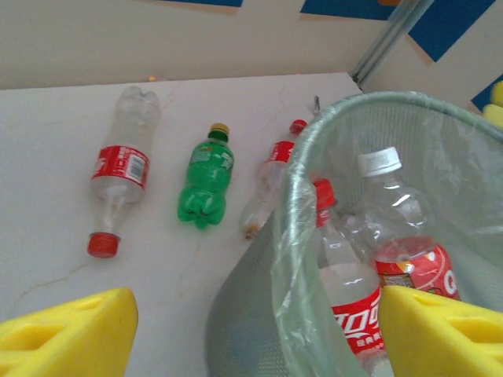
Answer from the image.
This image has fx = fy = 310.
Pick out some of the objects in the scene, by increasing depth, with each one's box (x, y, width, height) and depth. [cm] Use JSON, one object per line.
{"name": "clear plastic bottle", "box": [88, 86, 73, 172], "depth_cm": 34.9}
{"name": "green plastic bottle", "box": [178, 123, 56, 106], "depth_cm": 37.5}
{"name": "clear plastic bottle", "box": [239, 119, 68, 121], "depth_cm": 43.0}

